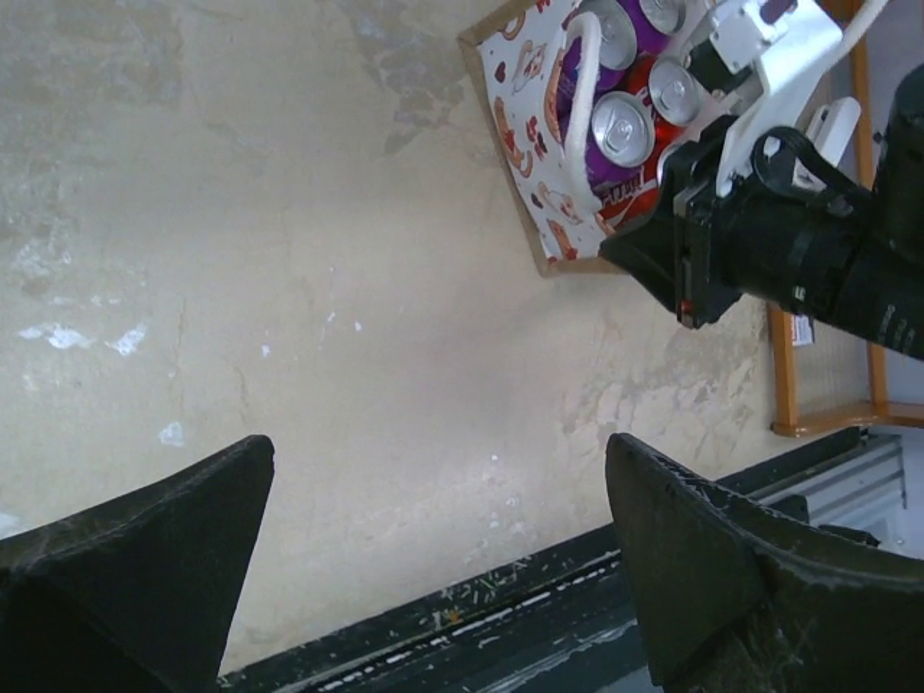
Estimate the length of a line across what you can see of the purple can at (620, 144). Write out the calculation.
Physical size ~ 6.2 cm
Endpoints: (620, 93), (620, 181)
Size in pixels = 181 - 93 = 88 px
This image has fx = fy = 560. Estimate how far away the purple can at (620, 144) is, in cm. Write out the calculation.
Distance from the camera = focal length * physical size / size in pixels = 560 * 6.2 / 88 = 39.5 cm
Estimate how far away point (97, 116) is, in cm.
36.8
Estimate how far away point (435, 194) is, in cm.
46.7
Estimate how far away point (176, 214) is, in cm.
38.9
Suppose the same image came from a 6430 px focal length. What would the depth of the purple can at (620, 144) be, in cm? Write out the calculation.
Distance from the camera = focal length * physical size / size in pixels = 6430 * 6.2 / 88 = 453.0 cm
